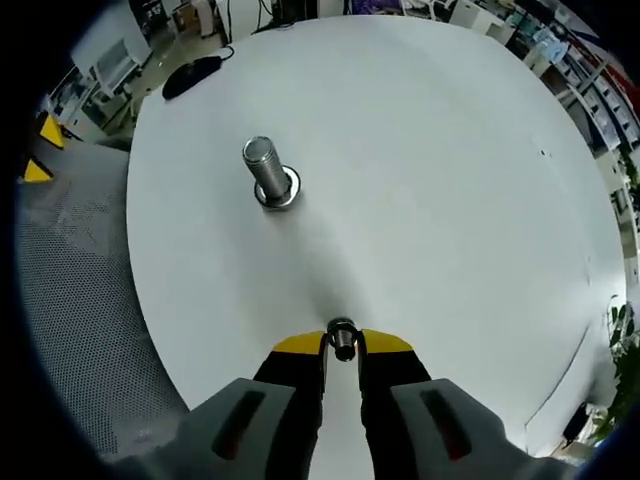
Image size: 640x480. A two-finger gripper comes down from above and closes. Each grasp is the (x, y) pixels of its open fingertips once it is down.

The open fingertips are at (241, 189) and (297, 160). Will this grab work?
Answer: Yes

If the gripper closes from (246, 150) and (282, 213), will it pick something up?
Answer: Yes

